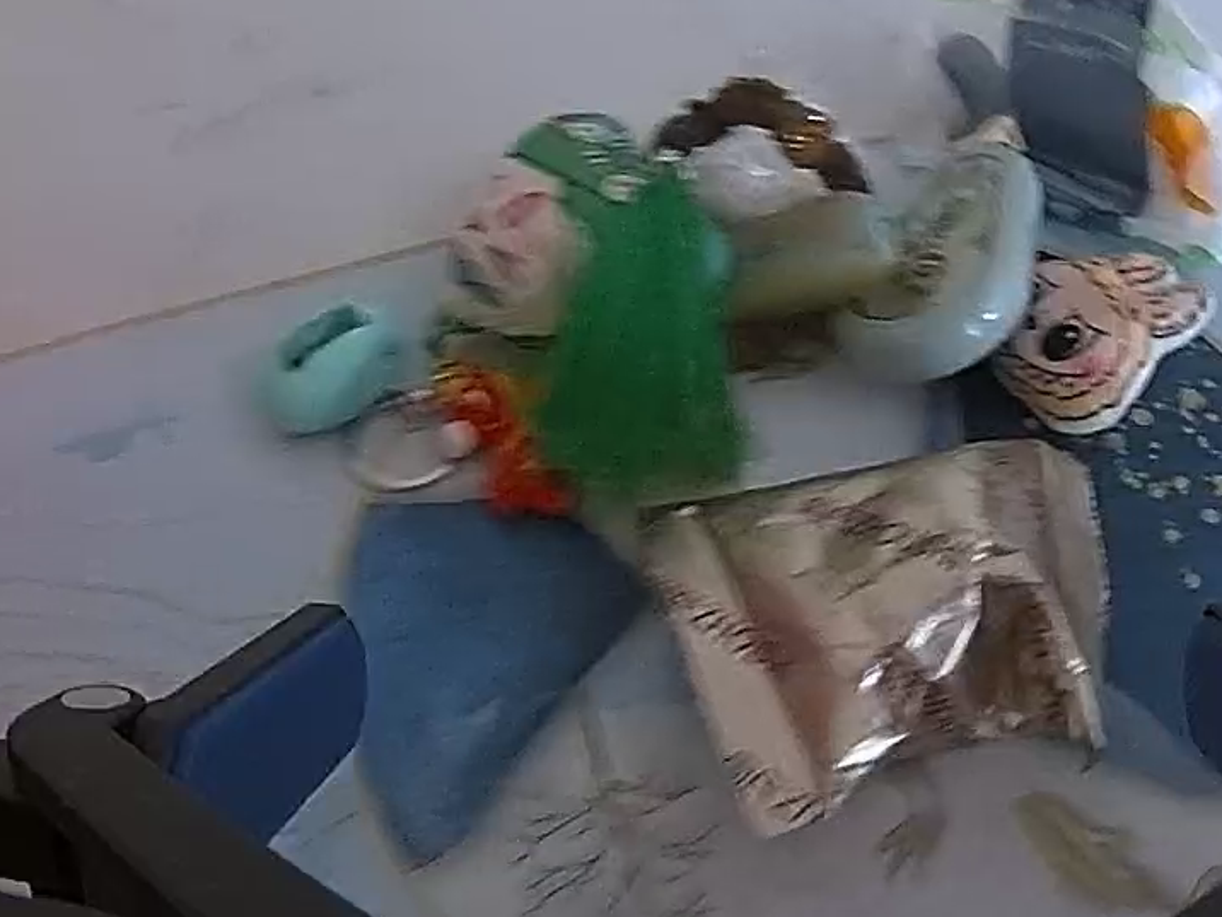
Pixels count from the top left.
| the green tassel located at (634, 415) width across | 3.8 cm |
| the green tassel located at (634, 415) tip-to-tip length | 6.7 cm |
